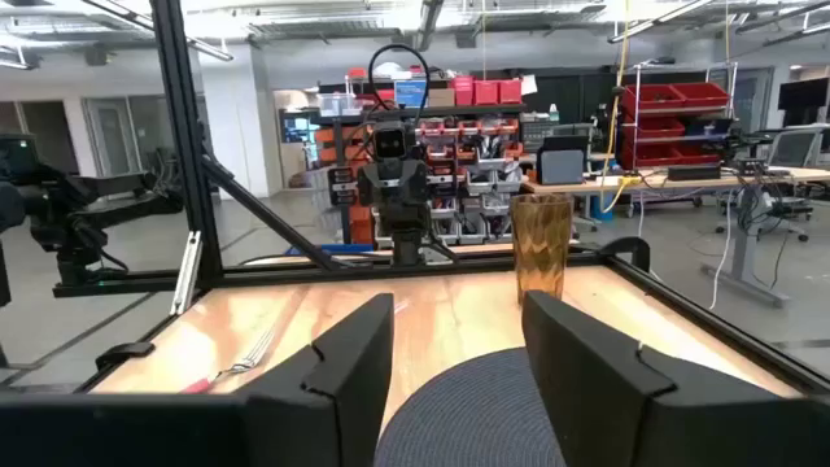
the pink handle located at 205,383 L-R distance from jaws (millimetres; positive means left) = 242
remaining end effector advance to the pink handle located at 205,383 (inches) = 10.8
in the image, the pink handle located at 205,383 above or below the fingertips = below
